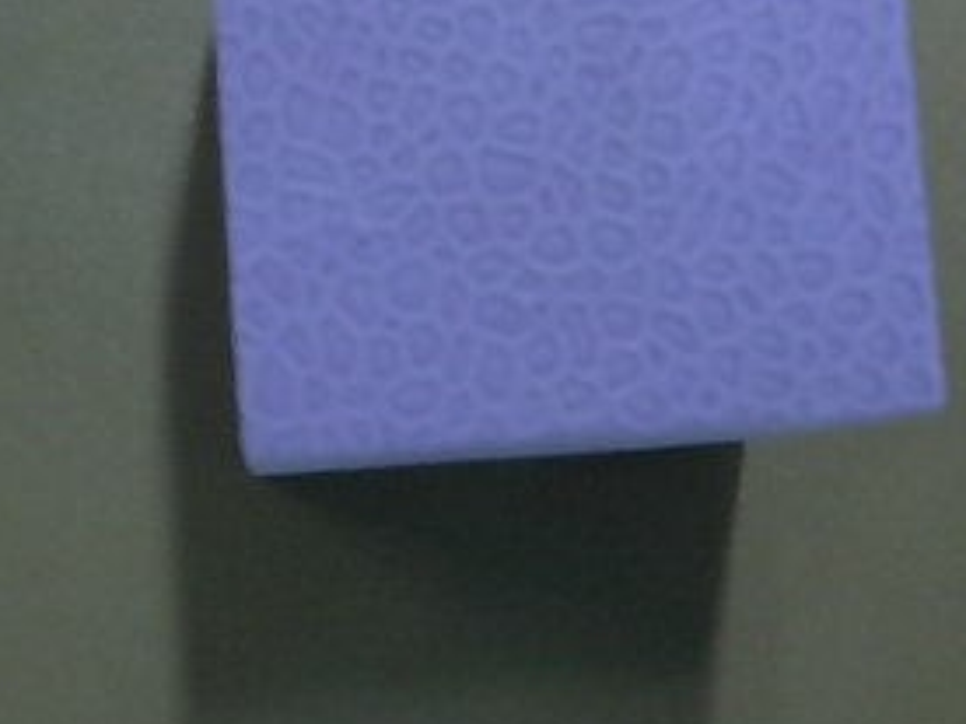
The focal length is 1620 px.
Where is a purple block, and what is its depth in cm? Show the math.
Pixel: (568, 82)
Edges: (220, 121), (912, 75)
Size in the image = sqrt((912 - 220)^2 + (121 - 75)^2) = 694 px
Physical size: about 6.0 cm
Depth = focal length * physical size / size in the image = 1620 * 6.0 / 694 = 14.0 cm
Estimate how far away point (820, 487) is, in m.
0.20
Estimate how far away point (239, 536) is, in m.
0.19
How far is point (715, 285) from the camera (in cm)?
13.8
